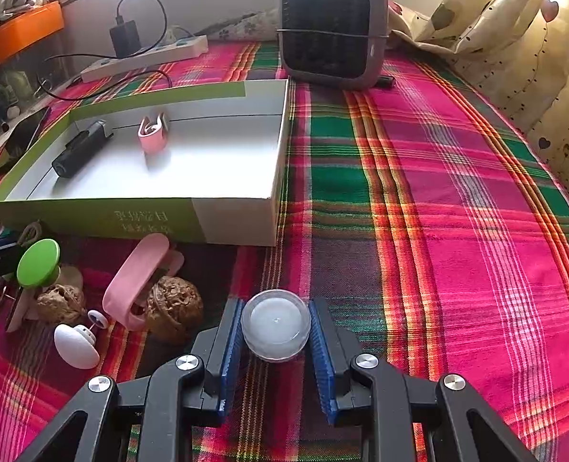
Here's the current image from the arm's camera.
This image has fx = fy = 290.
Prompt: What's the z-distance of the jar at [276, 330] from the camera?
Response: 108 mm

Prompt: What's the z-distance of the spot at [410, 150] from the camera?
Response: 215 mm

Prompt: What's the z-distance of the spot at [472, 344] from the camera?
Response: 115 mm

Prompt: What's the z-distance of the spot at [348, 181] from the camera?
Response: 190 mm

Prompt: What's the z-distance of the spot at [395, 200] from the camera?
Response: 178 mm

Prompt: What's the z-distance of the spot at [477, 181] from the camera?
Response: 191 mm

